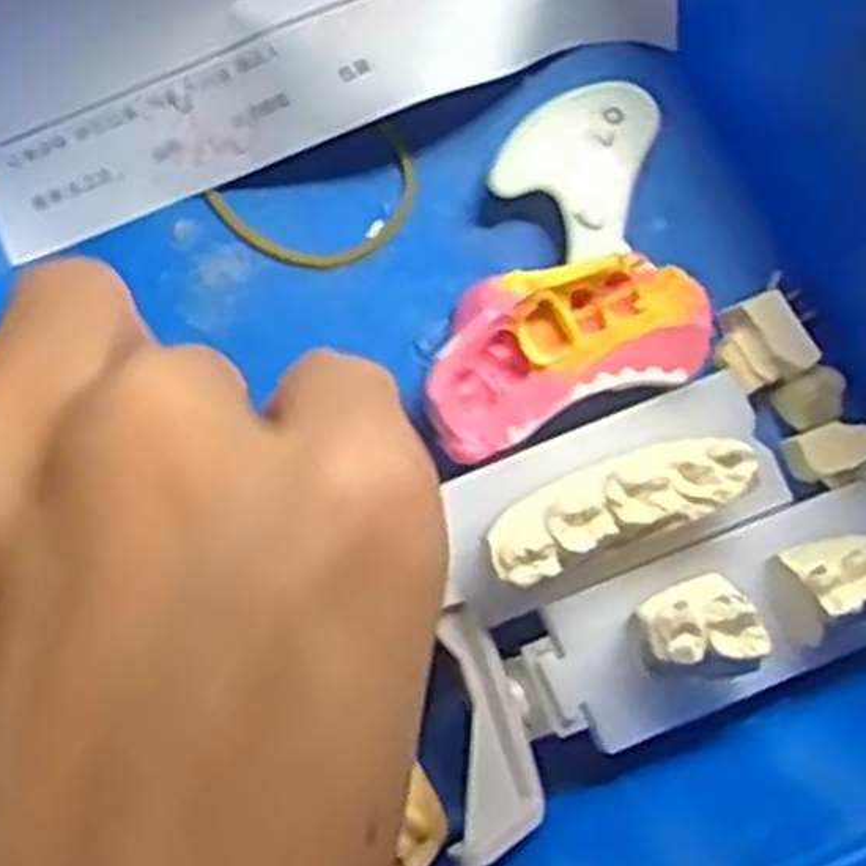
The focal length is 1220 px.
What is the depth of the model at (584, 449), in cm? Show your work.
Endpoints: (444, 597), (774, 458)
Actual size ~ 5.9 cm
Size in the image = sqrt((774 - 444)**2 + (597 - 458)**2) = 358 px
Depth = focal length * actual size / size in the image = 1220 * 5.9 / 358 = 20.1 cm
